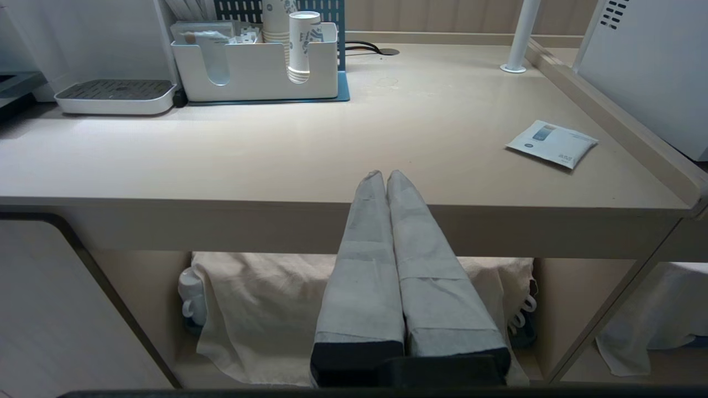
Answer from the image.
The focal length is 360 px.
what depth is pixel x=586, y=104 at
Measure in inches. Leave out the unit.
25.6
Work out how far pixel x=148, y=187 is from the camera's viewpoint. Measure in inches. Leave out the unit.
18.5
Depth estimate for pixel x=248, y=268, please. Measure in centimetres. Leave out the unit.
77.4
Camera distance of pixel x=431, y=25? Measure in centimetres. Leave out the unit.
96.7
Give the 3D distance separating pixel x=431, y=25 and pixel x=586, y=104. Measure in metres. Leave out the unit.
0.486
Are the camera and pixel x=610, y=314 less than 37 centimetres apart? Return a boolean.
False
